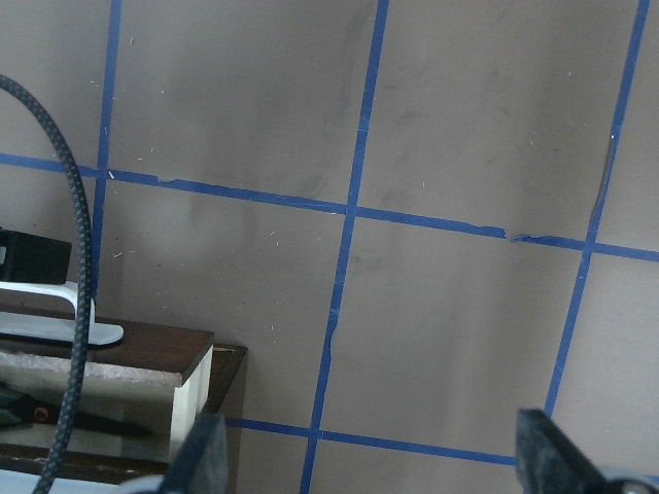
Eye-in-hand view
**Check the distance from my fingertips to the small grey-handled scissors located at (91, 421). Give it in centimetres. Answer in a sentence.**
It measures 27.3 centimetres.

